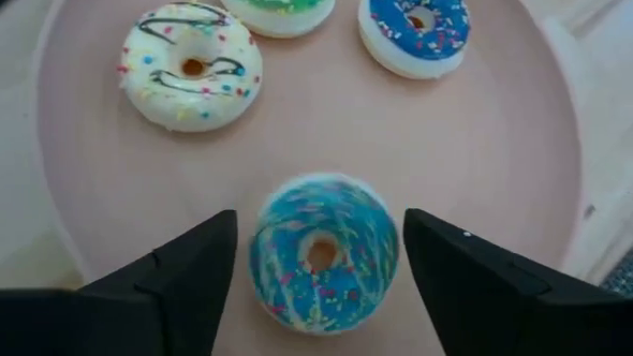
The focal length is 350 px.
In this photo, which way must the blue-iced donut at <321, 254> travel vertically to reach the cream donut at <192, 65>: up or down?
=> up
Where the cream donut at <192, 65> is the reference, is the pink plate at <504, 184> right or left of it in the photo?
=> right
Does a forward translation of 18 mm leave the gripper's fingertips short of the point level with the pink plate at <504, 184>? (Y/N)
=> Y
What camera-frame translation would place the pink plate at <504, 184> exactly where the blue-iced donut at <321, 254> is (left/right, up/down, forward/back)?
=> 76 mm left, 19 mm down, 33 mm back
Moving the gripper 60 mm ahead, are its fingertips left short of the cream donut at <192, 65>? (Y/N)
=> N
